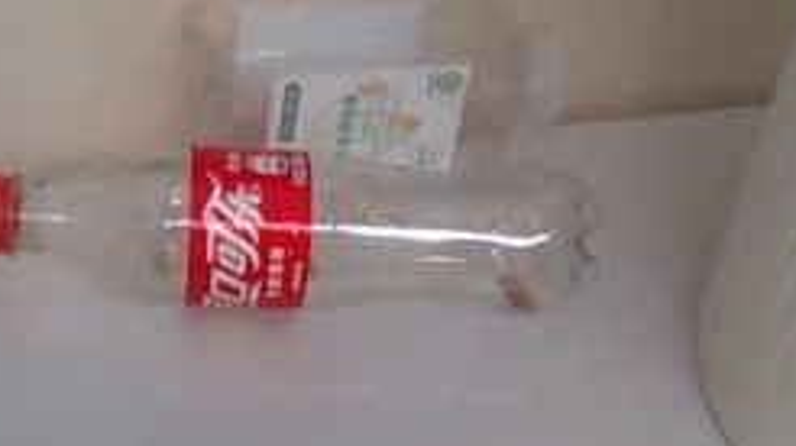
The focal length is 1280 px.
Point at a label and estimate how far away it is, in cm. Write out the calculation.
Position in the image: (254, 195)
Endpoints: (247, 308), (253, 150)
Span in the image = √((253 − 247)² + (308 − 150)²) = 158 px
Actual span ≈ 5.9 cm
Distance = focal length × actual span / span in the image = 1280 × 5.9 / 158 = 47.8 cm
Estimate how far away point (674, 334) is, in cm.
54.7
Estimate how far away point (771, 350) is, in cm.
46.2
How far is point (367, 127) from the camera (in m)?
0.535
